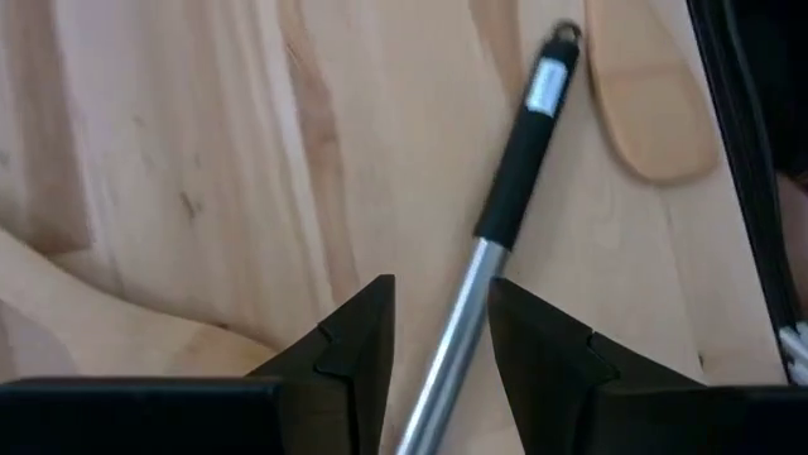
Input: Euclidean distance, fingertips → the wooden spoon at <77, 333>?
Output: 15.1 cm
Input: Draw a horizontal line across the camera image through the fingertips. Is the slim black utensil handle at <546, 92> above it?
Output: yes
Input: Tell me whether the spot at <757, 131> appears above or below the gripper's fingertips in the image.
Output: above
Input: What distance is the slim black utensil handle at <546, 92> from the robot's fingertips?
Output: 14.8 cm
